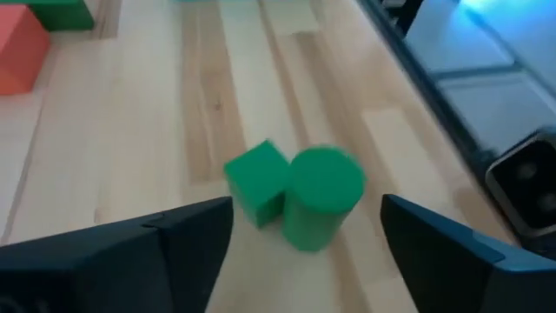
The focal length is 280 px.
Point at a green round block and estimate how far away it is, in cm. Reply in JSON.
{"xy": [327, 175], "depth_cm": 10.6}
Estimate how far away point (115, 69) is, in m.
0.215
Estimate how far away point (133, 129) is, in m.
0.186
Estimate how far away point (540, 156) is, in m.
0.139
